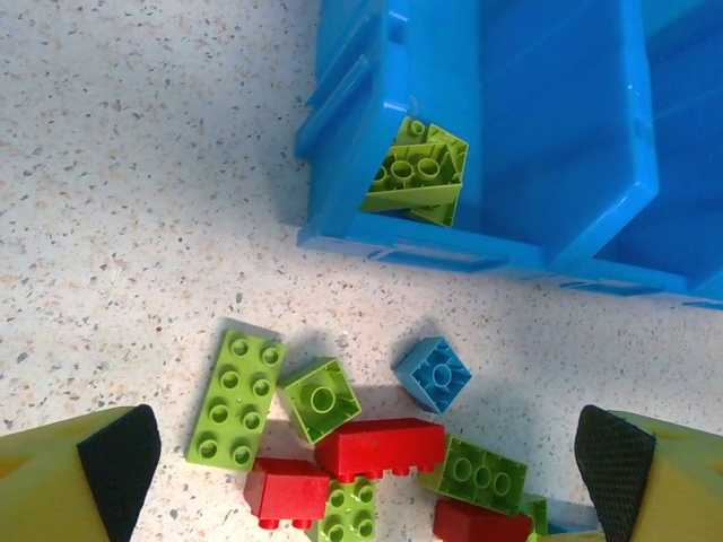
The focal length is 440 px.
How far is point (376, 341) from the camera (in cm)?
26.3
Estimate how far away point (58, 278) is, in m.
0.196
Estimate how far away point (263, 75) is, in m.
0.256
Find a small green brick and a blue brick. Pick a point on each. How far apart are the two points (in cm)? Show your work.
Small green brick: pixel (318, 390), depth ≈ 21.9 cm
Blue brick: pixel (433, 373), depth ≈ 25.1 cm
Difference in the image plane ≈ 6.3 cm
Depth difference = 25.1 - 21.9 = 3.2 cm
Total distance = √(difference in the image plane² + depth difference²) = √(6.3² + 3.2²) = 7.1 cm
